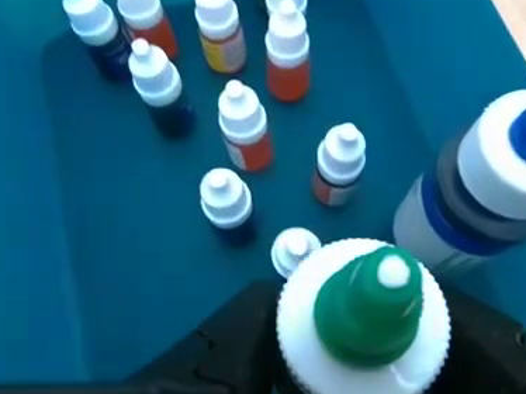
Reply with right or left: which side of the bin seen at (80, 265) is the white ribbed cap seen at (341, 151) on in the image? Right
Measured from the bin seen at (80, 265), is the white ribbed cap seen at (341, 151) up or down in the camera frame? Up
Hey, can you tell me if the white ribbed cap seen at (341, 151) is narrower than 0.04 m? Yep
